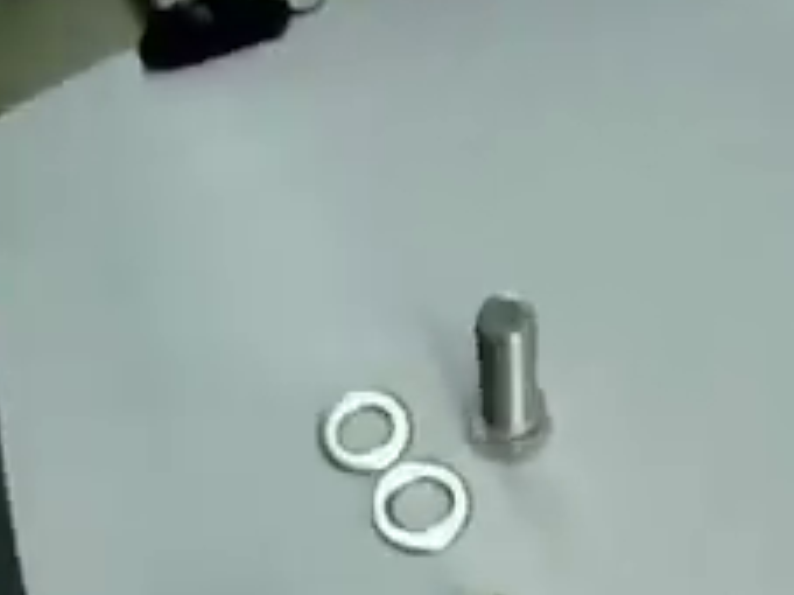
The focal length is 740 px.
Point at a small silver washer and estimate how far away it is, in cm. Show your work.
Location: (435, 537)
Endpoints: (372, 505), (466, 505)
Size in pixels = 466 - 372 = 94 px
Real size ≈ 3.5 cm
Distance = focal length * real size / size in pixels = 740 * 3.5 / 94 = 27.6 cm
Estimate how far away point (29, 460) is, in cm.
32.1
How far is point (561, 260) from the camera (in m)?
0.318
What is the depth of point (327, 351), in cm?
31.8
